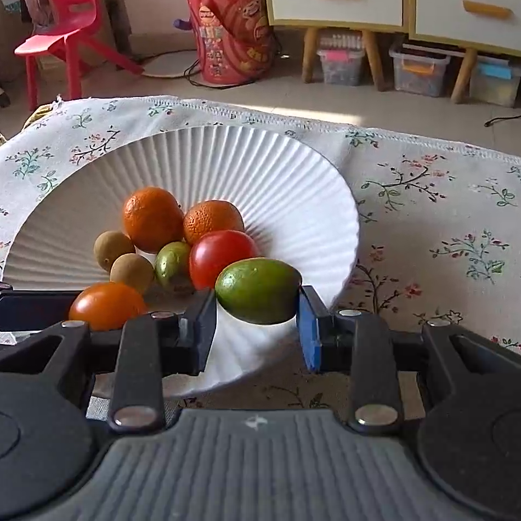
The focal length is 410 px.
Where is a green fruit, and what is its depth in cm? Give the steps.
Pixel: (256, 290)
Opposite edges: (251, 322), (262, 257)
Apparent span = sqrt((262 - 251)^2 + (322 - 257)^2) = 66 px
Real span: about 2.3 cm
Distance = focal length * real span / apparent span = 410 * 2.3 / 66 = 14.3 cm
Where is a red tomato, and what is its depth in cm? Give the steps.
Pixel: (220, 248)
Opposite edges: (190, 274), (247, 234)
Apparent span = sqrt((247 - 190)^2 + (274 - 234)^2) = 70 px
Real span: about 3.5 cm
Distance = focal length * real span / apparent span = 410 * 3.5 / 70 = 20.5 cm
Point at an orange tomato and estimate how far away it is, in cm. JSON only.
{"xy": [104, 305], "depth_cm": 16.0}
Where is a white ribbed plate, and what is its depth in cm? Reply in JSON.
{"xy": [293, 198], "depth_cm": 24.5}
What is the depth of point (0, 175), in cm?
35.1
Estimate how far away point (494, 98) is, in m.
0.965
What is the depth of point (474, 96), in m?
0.992
